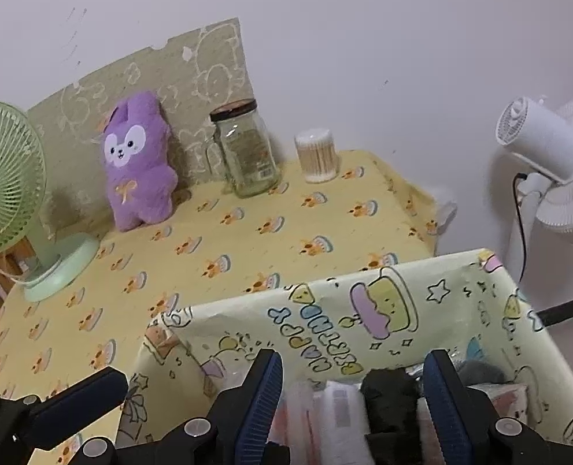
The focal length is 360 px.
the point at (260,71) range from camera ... 0.564 metres
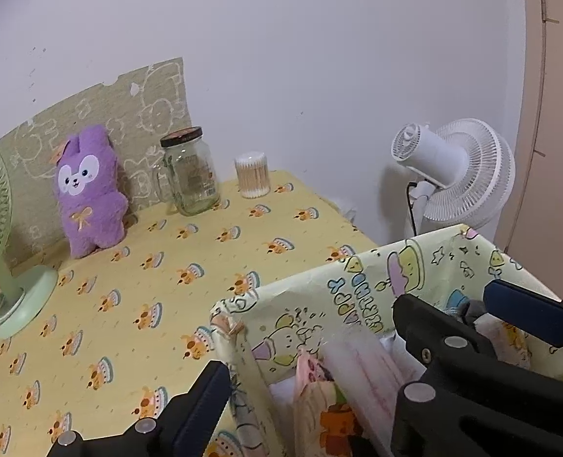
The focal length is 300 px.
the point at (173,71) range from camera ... 0.489 metres
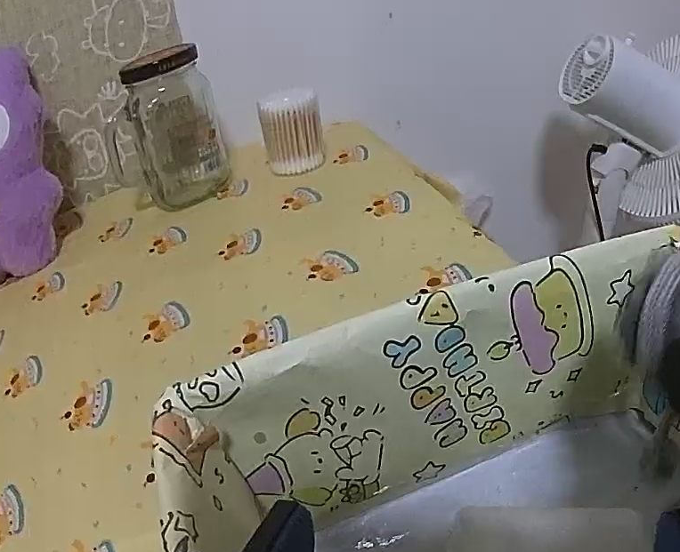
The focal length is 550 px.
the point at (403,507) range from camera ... 0.196 metres
